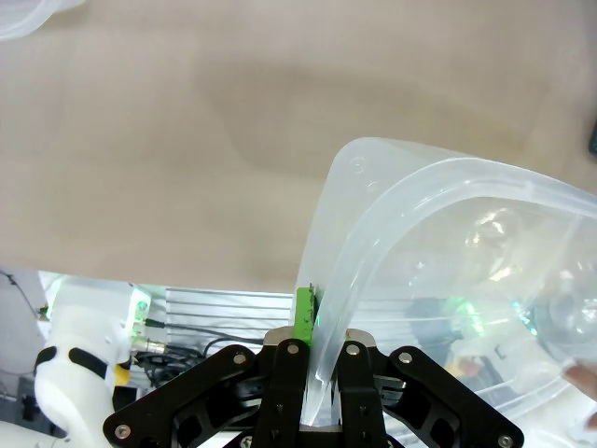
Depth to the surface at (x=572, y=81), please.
The depth of the surface at (x=572, y=81) is 29.9 cm.

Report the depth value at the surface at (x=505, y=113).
Along the camera's viewing axis, the surface at (x=505, y=113) is 31.2 cm out.

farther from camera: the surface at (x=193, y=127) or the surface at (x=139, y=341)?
Between the surface at (x=193, y=127) and the surface at (x=139, y=341), the more distant from the lens is the surface at (x=139, y=341).

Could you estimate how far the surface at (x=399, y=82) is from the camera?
The distance from the camera to the surface at (x=399, y=82) is 27.8 cm.

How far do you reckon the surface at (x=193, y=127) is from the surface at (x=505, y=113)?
The surface at (x=193, y=127) and the surface at (x=505, y=113) are 32.4 cm apart.

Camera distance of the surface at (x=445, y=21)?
Along the camera's viewing axis, the surface at (x=445, y=21) is 24.8 cm out.

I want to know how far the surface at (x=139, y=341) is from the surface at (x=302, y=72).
The 3D distance between the surface at (x=139, y=341) and the surface at (x=302, y=72) comes to 47.8 cm.

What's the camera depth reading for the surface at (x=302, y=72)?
The surface at (x=302, y=72) has a depth from the camera of 26.0 cm.

